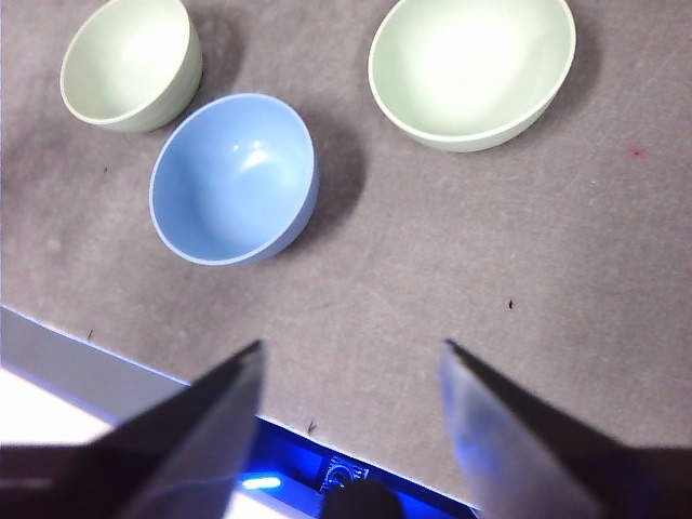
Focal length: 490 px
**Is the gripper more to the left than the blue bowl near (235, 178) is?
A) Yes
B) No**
B

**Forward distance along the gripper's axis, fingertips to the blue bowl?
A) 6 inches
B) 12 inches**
B

